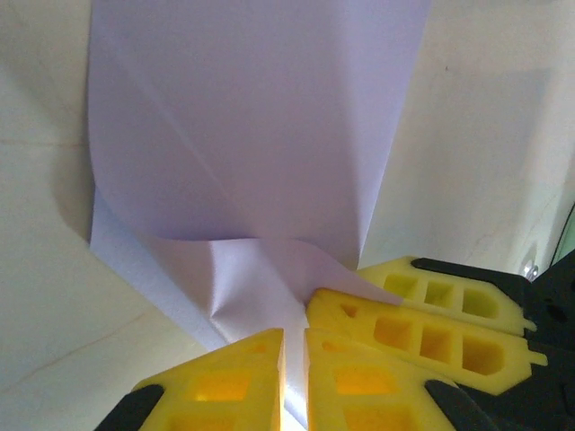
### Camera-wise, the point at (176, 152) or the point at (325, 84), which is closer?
the point at (176, 152)

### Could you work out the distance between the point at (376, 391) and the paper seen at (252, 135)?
approx. 67 mm

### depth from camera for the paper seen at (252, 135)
approx. 94 mm

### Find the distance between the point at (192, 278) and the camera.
approx. 93 mm

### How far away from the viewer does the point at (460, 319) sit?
approx. 106 mm

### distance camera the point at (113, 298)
approx. 82 mm

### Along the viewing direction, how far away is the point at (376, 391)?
approx. 70 mm

